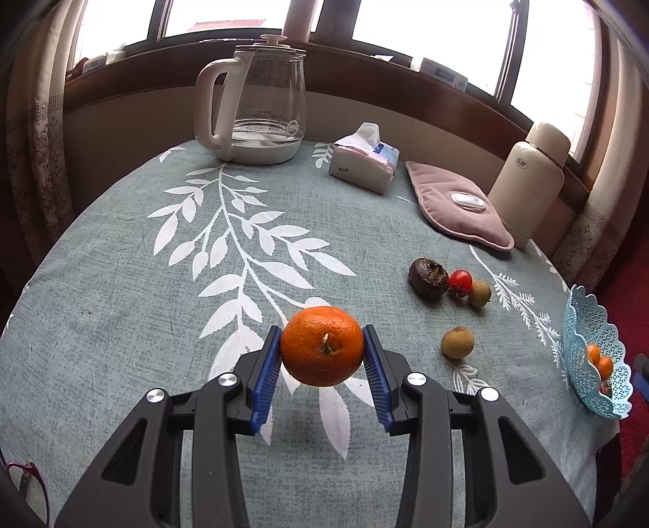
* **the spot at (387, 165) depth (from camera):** 32.9 cm
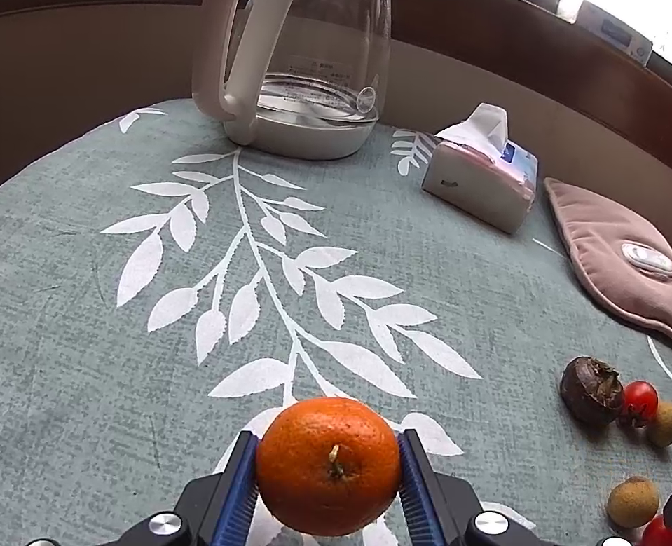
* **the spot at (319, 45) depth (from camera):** 34.1 cm
